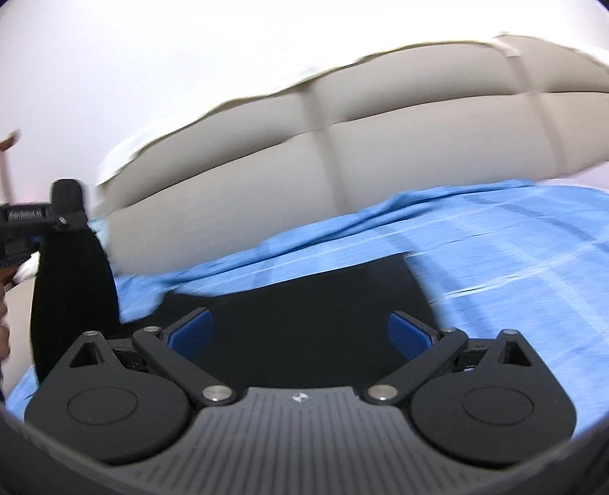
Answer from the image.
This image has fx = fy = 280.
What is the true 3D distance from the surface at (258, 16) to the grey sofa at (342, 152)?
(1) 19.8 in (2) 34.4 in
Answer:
1
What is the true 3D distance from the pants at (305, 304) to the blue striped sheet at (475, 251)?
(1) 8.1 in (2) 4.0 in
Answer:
1
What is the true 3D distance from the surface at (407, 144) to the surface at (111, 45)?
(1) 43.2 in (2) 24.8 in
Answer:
1
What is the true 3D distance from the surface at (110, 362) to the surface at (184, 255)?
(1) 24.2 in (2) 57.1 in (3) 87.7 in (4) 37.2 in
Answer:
1
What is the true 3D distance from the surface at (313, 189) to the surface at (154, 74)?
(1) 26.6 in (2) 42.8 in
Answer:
1
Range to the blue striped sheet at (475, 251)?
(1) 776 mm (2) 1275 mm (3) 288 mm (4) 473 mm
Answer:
3
